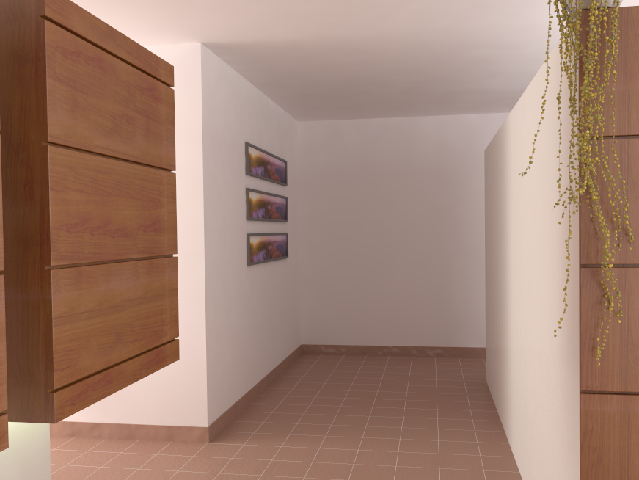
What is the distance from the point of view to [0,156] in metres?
1.57

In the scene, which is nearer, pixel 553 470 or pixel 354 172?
pixel 553 470

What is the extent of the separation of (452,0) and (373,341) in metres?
4.22

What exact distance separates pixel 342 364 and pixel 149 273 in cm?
427

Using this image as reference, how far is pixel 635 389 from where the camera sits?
2030mm

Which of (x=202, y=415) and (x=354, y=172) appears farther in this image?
(x=354, y=172)

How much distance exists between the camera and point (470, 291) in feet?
22.0

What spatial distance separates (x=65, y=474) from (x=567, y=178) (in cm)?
301

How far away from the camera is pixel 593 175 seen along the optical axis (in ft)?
6.60

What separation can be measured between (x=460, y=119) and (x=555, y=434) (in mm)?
4706

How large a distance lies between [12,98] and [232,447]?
276 centimetres

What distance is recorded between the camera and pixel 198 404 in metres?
4.08

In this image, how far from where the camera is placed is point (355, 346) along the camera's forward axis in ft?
22.7

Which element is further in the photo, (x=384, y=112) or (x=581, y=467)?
(x=384, y=112)

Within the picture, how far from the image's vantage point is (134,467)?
3.66 meters

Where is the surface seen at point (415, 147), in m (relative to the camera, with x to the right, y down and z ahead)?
(1.00, -0.96, 6.79)

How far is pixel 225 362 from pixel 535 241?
2372mm

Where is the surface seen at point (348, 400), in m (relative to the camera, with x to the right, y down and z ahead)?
(0.23, 1.25, 5.05)

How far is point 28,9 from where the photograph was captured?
1776 millimetres

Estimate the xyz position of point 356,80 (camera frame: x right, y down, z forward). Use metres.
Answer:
(0.29, -1.25, 5.11)

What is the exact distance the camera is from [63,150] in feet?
6.05

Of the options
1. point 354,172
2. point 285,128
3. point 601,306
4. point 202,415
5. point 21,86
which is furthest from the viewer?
point 354,172

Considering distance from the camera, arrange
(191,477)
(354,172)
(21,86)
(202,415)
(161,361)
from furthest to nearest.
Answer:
(354,172), (202,415), (191,477), (161,361), (21,86)
